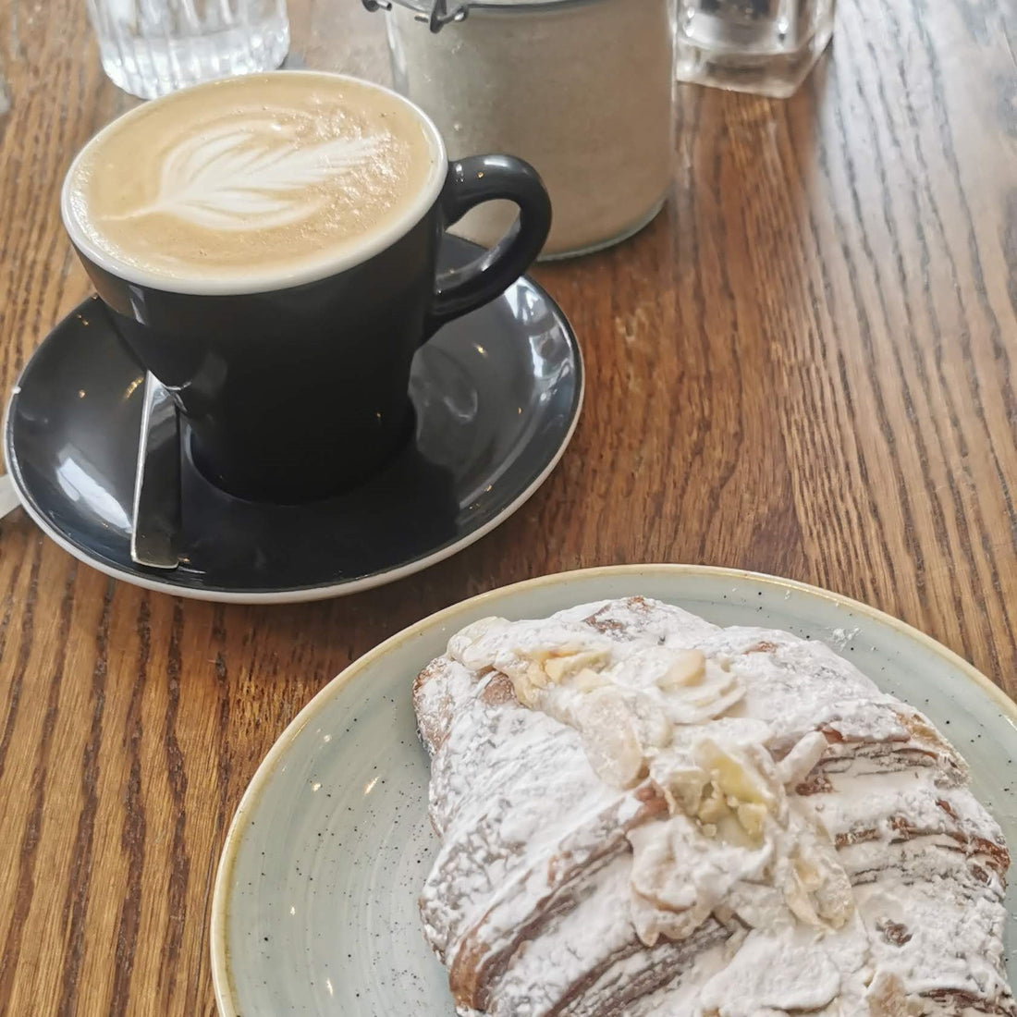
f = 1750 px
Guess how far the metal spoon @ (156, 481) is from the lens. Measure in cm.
46.5 cm
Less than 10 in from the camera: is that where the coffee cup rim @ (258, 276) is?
no
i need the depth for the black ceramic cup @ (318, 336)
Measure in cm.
43.0 cm
